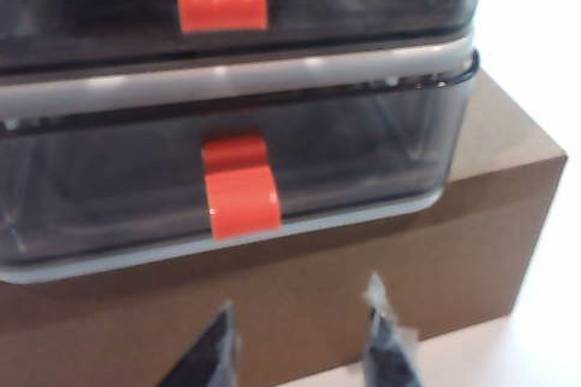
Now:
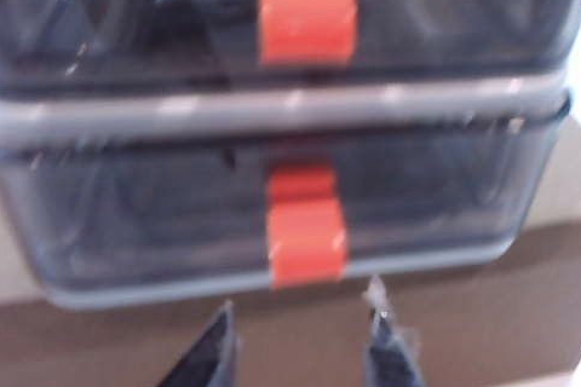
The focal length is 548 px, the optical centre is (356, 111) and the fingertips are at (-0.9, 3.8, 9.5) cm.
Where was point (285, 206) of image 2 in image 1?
[221, 172]
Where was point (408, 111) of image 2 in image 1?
[332, 79]
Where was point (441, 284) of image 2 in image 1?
[378, 238]
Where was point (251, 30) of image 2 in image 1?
[173, 11]
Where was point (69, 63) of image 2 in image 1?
out of view
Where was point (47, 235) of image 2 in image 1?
out of view
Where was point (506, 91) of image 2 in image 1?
[420, 56]
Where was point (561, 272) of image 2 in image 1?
[488, 218]
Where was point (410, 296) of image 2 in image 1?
[351, 251]
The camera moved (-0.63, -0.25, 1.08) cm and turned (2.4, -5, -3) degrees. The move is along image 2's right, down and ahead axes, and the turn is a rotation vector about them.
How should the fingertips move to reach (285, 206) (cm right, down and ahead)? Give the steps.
Match in image 1: (221, 172)
Lens distortion: small
Corrected for the turn = (221, 172) rotated by (-2.4, 5, 3) degrees = (267, 188)
Disparity in x = 267 - 285 = -18 px
Pixels from centre = 267 - 356 = -89 px
Depth = (focal length * move right - pixels from centre * move ahead) / disparity = (548 * (-0.63) - (-89) * 1.08) / (-18) = (-345.24 - (-96.12)) / (-18) = -249.12 / (-18) = 13.8 cm
Right of the camera = (x - centre x) * depth / focal length = (285 - 356) * 13.8 / 548 = -1.8 cm
Down from the camera = (y - centre y) * depth / focal length = (206 - 111) * 13.8 / 548 = 2.4 cm
From the fingertips = (right, down, depth) - fingertips = (-1.8, 2.4, 13.8) - (-0.9, 3.8, 9.5) = (-0.9, -1.4, 4.3) cm
Between the fingers? no
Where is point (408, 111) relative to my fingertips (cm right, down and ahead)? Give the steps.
Match in image 1: (332, 79)
Lens distortion: small
Corrected for the turn = (332, 79) rotated by (-2.4, 5, 3) degrees = (381, 102)
Disparity in x = 381 - 408 = -27 px
Pixels from centre = 381 - 356 = 25 px
Depth = (focal length * move right - pixels from centre * move ahead) / disparity = (548 * (-0.63) - 25 * 1.08) / (-27) = (-345.24 - 27) / (-27) = -372.24 / (-27) = 13.8 cm
Right of the camera = (x - centre x) * depth / focal length = (408 - 356) * 13.8 / 548 = 1.3 cm
Down from the camera = (y - centre y) * depth / focal length = (111 - 111) * 13.8 / 548 = 0.0 cm
From the fingertips = (right, down, depth) - fingertips = (1.3, 0.0, 13.8) - (-0.9, 3.8, 9.5) = (2.2, -3.8, 4.3) cm
Between the fingers? no
